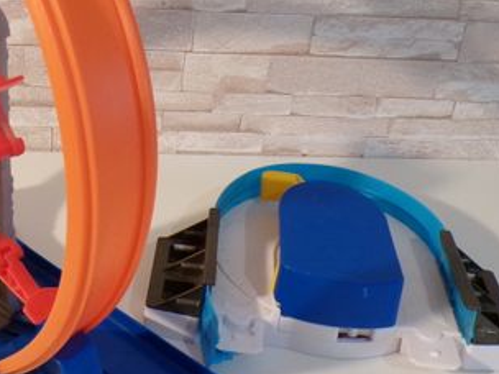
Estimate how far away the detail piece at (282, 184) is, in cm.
55.1
